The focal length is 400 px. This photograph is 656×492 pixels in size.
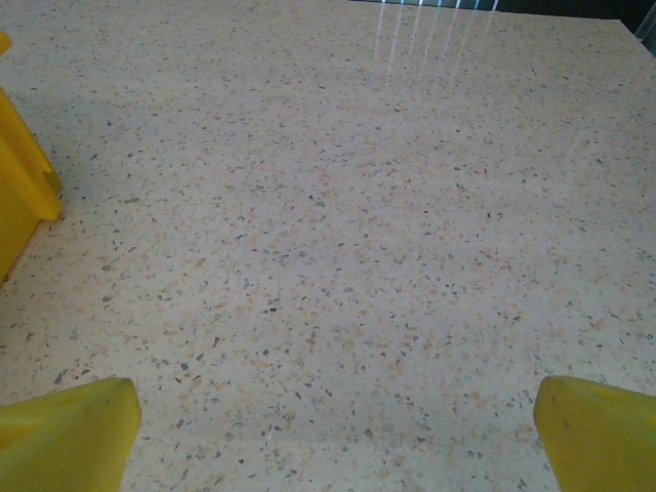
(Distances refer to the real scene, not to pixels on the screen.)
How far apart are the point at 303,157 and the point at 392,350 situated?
0.428 feet

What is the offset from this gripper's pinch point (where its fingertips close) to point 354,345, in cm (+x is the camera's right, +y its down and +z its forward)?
(0.9, 0.7, 8.0)

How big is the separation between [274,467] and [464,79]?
0.300 m

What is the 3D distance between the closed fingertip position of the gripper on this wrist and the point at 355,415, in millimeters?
69

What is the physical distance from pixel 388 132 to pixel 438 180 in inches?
2.02

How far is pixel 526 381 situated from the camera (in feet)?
0.548

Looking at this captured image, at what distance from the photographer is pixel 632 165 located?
26.0cm

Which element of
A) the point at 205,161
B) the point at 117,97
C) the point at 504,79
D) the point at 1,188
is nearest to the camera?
the point at 1,188

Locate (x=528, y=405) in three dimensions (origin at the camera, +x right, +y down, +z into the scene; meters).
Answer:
(0.081, 0.063, 0.161)

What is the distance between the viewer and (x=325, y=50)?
32.8cm

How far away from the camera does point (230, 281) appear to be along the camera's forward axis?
0.188 metres

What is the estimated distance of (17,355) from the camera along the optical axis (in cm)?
16.1

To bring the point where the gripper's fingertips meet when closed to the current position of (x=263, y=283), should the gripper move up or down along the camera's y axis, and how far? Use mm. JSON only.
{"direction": "up", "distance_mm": 19}

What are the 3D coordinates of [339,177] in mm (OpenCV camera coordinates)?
(6, -42, 236)

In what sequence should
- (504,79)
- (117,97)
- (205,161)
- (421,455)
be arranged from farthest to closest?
(504,79), (117,97), (205,161), (421,455)

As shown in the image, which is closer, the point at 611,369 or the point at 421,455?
the point at 421,455

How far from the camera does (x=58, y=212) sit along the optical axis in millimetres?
198

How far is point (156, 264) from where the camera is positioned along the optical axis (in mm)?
191

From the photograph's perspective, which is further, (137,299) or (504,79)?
(504,79)

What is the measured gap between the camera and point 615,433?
6.8 centimetres

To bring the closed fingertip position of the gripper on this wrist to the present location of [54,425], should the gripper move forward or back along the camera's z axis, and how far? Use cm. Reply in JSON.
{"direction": "back", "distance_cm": 2.5}

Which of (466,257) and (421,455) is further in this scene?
(466,257)

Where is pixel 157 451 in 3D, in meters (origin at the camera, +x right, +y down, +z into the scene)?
(-0.062, 0.072, 0.143)

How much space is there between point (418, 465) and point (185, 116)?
0.241 m

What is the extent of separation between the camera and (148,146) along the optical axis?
24.4cm

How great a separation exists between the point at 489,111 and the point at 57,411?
0.989 feet

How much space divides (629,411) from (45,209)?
230 mm
